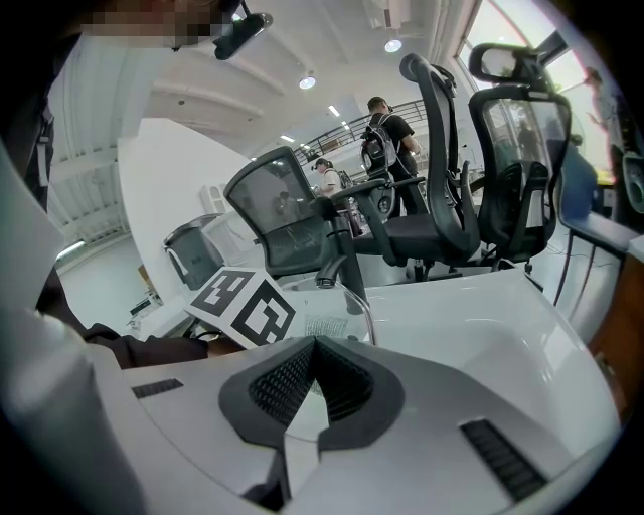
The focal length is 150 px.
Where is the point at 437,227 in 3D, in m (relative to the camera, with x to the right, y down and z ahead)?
(0.377, -0.111, 0.400)

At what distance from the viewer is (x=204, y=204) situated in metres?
2.144

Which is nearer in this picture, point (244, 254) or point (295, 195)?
point (295, 195)

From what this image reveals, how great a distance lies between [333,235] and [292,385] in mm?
213

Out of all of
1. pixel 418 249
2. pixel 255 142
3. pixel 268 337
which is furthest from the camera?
pixel 255 142

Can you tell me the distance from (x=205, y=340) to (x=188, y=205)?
2770 mm

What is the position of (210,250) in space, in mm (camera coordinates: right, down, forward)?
(-918, -103, 1148)

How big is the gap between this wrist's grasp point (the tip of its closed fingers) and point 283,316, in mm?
43

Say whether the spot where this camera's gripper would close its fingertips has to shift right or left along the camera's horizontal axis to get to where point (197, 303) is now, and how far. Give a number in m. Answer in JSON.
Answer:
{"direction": "left", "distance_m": 0.102}

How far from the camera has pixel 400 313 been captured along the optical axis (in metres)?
0.236

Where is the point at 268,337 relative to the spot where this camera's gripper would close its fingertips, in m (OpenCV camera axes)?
(-0.035, 0.011, 0.013)

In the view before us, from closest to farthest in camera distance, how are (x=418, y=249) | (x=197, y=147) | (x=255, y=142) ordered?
1. (x=418, y=249)
2. (x=197, y=147)
3. (x=255, y=142)

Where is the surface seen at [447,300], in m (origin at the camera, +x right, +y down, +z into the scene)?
(0.223, 0.064, 0.210)

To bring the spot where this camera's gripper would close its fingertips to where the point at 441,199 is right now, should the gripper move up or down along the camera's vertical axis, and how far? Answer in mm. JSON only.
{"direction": "up", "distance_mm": 253}

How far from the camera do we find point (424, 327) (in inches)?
7.74

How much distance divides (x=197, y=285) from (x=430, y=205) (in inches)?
64.27

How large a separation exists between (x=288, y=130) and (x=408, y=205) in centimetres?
574.4

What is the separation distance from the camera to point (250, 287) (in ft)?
0.399

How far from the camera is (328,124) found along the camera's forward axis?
13.479 feet

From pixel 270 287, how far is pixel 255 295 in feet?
0.060

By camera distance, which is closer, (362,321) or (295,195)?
(362,321)

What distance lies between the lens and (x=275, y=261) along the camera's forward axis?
0.888 metres

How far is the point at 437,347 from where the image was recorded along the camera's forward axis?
18.0 cm

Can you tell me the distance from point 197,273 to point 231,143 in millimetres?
4666

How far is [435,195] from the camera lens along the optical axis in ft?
1.264

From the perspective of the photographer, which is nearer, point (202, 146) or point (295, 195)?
point (295, 195)

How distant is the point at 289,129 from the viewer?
429.2 centimetres
